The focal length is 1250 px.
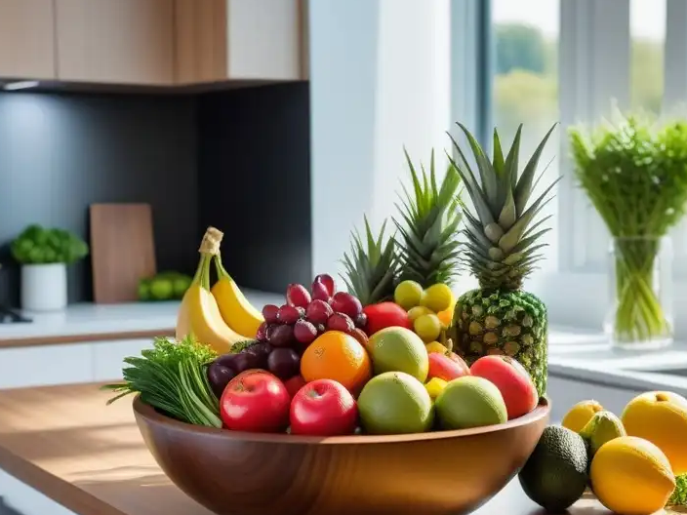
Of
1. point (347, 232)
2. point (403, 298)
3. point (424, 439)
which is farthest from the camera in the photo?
point (347, 232)

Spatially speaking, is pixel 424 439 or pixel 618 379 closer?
pixel 424 439

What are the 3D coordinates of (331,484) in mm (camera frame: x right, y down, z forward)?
(-11, 213, 1175)

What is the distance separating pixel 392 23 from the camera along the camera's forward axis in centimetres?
411

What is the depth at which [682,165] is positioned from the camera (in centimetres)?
304

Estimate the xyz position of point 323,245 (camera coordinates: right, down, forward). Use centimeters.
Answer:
(-6, -4, 401)

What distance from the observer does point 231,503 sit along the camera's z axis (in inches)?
48.4

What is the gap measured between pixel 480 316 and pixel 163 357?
0.52 metres

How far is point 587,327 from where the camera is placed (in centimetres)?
386

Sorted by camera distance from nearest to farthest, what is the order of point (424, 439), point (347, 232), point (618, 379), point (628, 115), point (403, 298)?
point (424, 439) < point (403, 298) < point (618, 379) < point (628, 115) < point (347, 232)

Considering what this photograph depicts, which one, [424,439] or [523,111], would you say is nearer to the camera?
[424,439]

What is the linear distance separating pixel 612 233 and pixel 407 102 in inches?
46.3

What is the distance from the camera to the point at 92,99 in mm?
4357

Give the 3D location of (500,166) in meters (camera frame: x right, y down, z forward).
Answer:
(0.21, -0.12, 1.67)

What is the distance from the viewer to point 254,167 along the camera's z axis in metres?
4.28

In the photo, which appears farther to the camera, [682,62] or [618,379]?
[682,62]

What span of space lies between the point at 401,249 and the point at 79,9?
7.59 ft

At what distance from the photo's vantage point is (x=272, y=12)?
12.7ft

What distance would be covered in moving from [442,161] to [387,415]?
3.32 m

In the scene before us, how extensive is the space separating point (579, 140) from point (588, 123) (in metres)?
0.68

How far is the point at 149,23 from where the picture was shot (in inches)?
157

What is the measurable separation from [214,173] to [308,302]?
10.3 feet

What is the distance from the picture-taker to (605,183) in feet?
10.3
